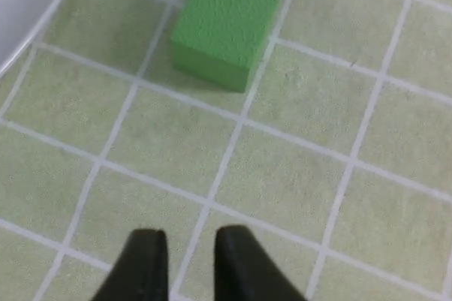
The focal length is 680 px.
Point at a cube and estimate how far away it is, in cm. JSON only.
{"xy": [221, 31], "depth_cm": 26.3}
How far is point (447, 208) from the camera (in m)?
0.275
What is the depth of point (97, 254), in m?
0.275
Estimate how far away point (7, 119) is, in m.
0.292
